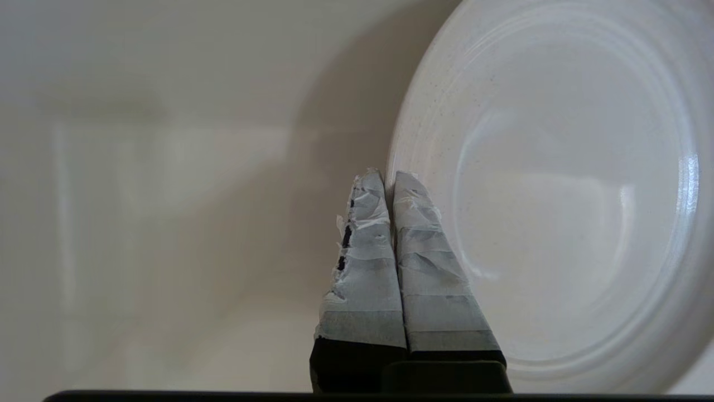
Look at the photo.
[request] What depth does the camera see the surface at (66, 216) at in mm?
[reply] It's roughly 176 mm from the lens.
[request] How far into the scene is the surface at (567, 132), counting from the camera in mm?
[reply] I'd say 184 mm.
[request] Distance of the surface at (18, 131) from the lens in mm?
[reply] 169 mm or so.
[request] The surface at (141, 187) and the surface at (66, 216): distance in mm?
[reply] It's about 39 mm.
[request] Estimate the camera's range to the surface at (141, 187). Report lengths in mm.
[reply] About 177 mm from the camera.
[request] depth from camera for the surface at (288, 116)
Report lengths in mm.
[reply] Somewhere near 177 mm.
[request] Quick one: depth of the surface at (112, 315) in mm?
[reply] The surface at (112, 315) sits about 186 mm away.
